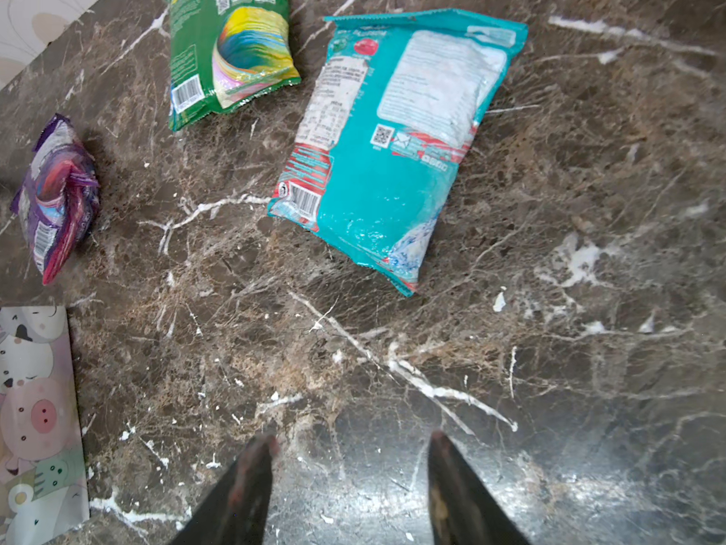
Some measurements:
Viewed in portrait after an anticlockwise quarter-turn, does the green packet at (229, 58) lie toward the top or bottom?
Bottom.
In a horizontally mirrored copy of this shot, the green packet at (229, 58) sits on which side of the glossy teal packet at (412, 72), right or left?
Right.
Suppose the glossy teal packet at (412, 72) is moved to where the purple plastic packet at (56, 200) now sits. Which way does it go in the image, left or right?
Left.
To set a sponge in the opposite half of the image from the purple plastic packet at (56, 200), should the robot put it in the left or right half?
Right.
